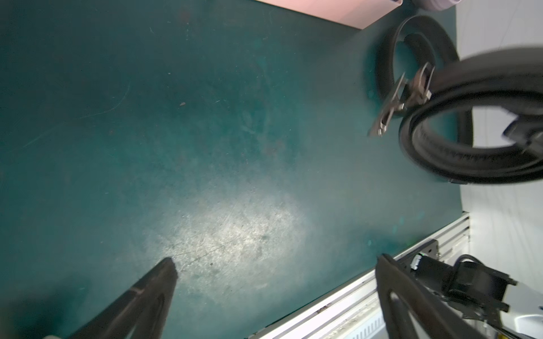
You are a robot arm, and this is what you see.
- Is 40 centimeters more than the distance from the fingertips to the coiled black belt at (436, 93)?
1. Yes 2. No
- 1
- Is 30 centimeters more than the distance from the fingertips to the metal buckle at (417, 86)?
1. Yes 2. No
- 1
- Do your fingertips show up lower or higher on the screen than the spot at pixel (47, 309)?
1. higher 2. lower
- 1
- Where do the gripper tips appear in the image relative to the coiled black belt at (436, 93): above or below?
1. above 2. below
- 2
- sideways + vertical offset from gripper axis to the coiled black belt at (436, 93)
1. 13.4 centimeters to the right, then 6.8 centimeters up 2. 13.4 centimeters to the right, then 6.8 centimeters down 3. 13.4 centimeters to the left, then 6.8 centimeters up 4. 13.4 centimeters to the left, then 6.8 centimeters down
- 1
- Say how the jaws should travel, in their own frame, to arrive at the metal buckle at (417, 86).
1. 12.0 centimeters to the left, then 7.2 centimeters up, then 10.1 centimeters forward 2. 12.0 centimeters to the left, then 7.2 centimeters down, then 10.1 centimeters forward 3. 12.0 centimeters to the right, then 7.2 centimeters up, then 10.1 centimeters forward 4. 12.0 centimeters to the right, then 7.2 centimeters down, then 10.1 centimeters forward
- 3
